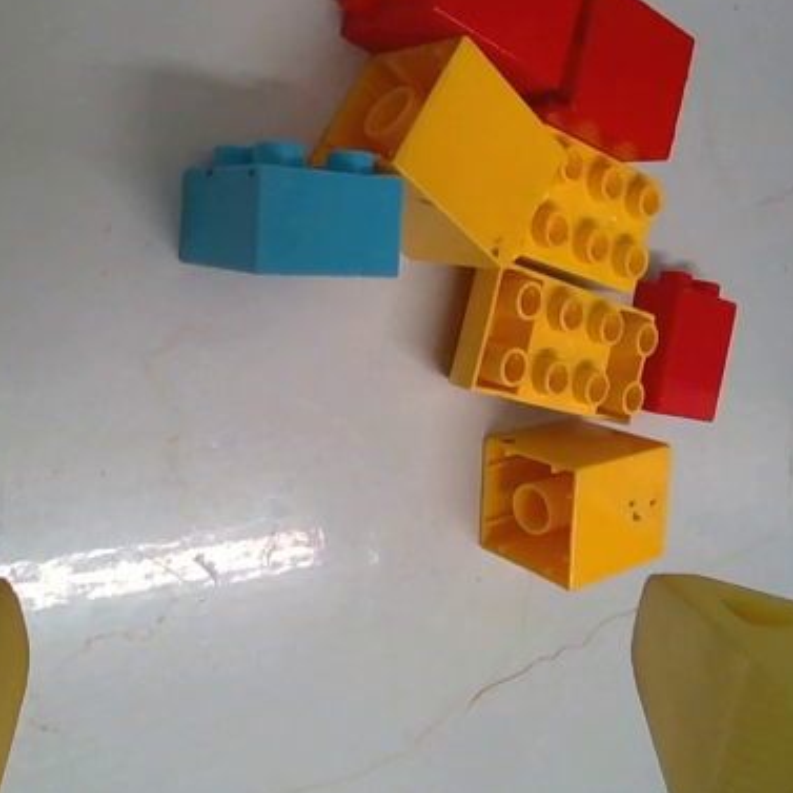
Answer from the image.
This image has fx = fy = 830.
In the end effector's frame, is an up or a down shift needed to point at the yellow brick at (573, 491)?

Down.

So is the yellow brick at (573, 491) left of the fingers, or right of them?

Right.

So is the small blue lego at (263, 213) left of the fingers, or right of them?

Left.

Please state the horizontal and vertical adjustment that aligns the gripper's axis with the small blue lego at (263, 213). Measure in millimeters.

11 millimeters left, then 25 millimeters up.

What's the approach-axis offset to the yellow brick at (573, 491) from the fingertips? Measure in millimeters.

93 millimeters.

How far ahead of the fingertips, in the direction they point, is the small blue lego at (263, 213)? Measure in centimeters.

6.7 centimeters.

